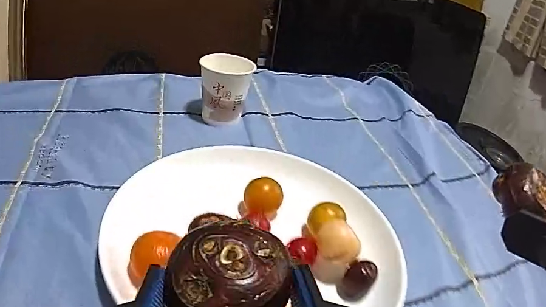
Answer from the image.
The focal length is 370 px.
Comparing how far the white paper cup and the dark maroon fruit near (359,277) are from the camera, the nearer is the dark maroon fruit.
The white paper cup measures 0.06 m across.
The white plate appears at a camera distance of 0.36 m.
